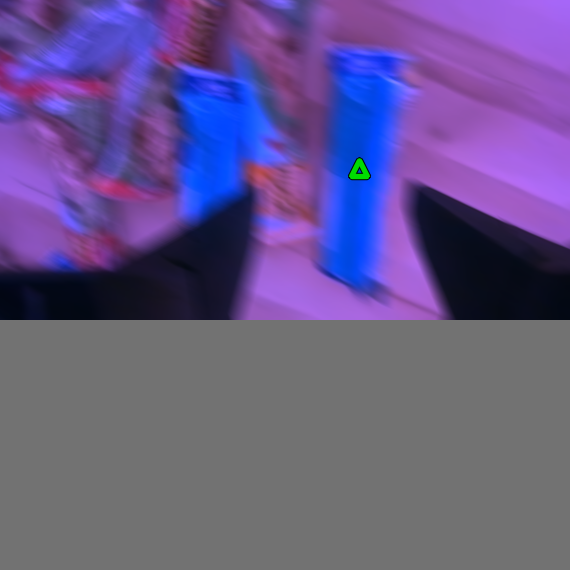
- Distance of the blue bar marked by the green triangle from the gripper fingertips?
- 4.5cm
